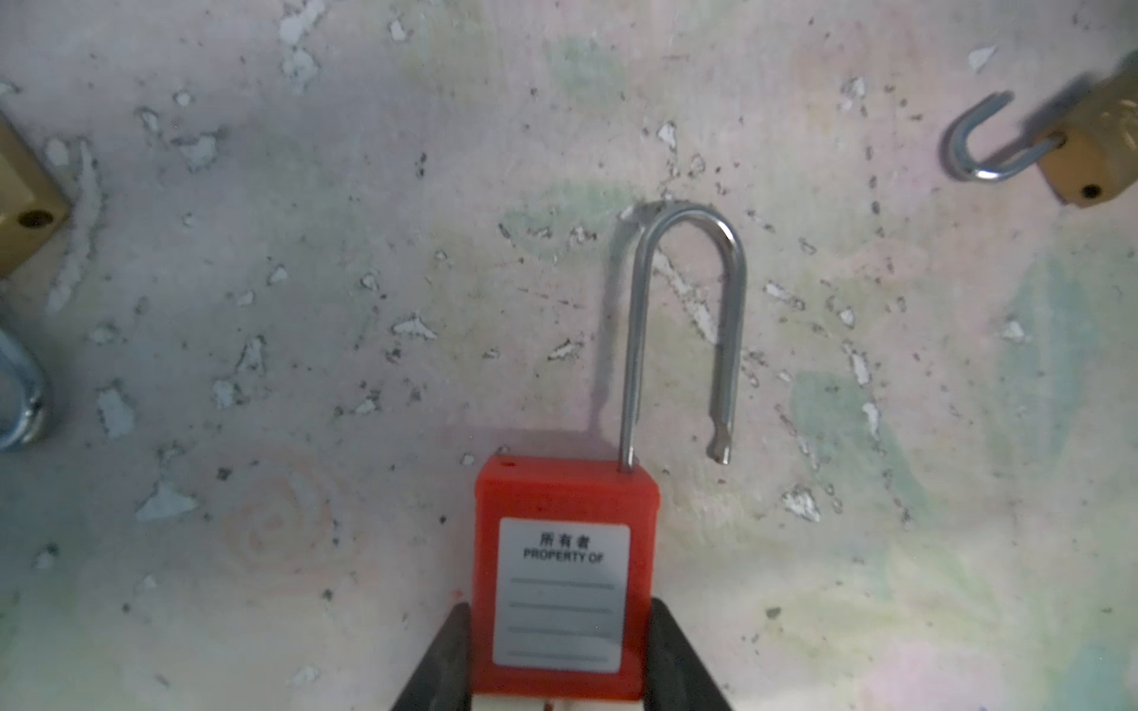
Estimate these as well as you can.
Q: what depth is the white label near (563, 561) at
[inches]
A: 3.2in
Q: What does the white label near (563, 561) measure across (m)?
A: 0.027m
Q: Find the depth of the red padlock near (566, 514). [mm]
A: 82mm
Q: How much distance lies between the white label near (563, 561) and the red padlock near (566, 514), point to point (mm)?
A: 9mm
